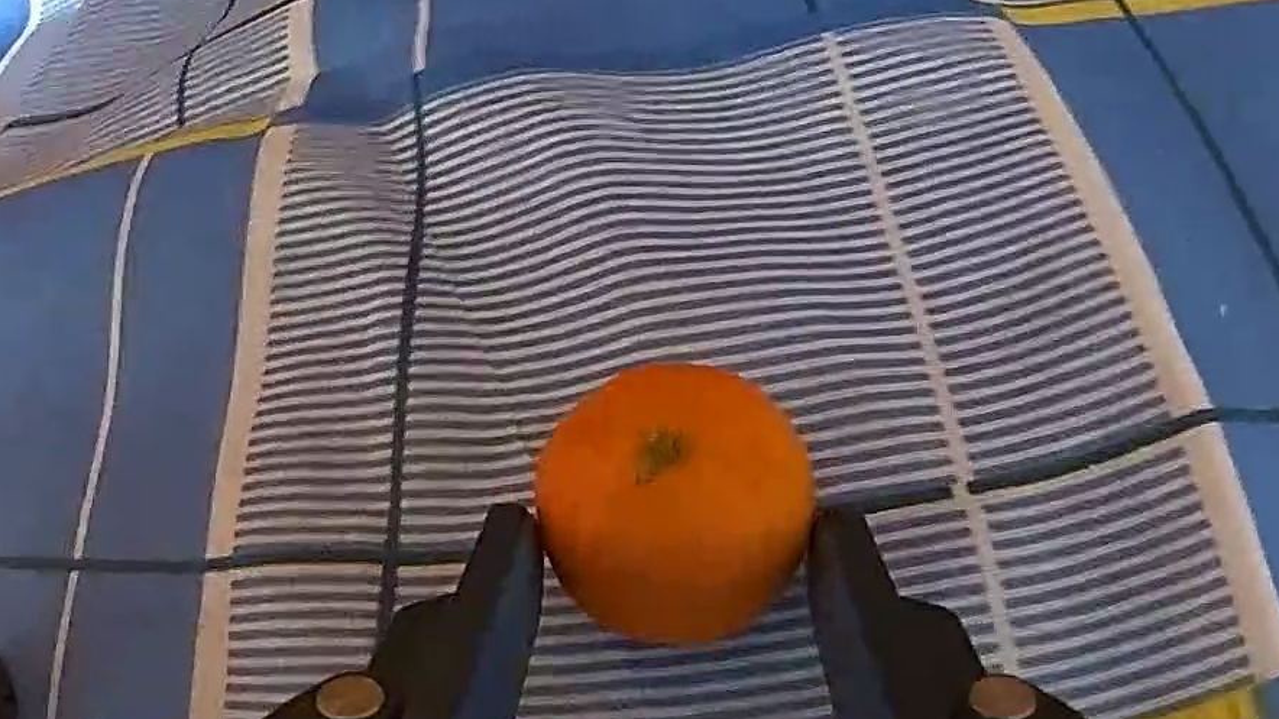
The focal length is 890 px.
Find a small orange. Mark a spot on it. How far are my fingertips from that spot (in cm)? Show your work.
Where the fingertips would meet: pixel (680, 536), depth ≈ 12.9 cm
Small orange: pixel (672, 492), depth ≈ 10.9 cm
Ahead = object depth − fingertip depth = 10.9 − 12.9 = -2.0 cm
Right of the fingertips ≈ -0.1 cm
Down from the fingertips ≈ -1.1 cm
Total distance = √(ahead² + right² + down²) = √((-2.0)² + (-0.1)² + (-1.1)²) = 2.3 cm
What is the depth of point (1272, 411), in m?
0.126
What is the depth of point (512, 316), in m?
0.165
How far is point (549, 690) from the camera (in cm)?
12.4
